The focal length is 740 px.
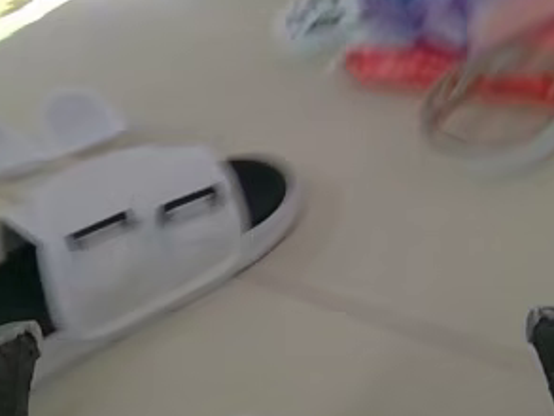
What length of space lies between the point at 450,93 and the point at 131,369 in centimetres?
26.1

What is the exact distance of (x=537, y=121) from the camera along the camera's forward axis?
0.43m

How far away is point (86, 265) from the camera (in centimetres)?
33.9

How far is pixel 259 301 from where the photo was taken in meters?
0.36

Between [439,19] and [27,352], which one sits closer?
[27,352]

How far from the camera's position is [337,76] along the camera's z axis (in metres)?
0.55

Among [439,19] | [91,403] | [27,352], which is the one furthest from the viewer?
[439,19]

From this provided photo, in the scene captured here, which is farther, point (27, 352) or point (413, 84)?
point (413, 84)

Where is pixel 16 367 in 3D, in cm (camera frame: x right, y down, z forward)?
(-3.4, 2.1, 9.2)

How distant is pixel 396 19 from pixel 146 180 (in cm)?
22.7

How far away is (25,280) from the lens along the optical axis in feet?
1.17

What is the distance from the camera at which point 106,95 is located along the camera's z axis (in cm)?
61.5

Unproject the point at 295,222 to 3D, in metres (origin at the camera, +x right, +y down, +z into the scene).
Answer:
(0.010, 0.009, 0.411)

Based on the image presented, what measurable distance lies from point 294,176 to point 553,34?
180 millimetres

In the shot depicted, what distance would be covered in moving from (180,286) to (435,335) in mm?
125

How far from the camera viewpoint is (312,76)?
1.847 ft

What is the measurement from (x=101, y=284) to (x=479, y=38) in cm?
27.4

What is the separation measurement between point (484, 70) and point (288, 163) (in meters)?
0.13

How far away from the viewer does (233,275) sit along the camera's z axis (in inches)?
15.05

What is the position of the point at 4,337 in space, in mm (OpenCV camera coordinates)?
(-35, 16, 91)

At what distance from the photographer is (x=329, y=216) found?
1.345 ft

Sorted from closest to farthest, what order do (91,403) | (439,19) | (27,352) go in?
(27,352) < (91,403) < (439,19)

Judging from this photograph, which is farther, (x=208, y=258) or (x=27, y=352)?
(x=208, y=258)
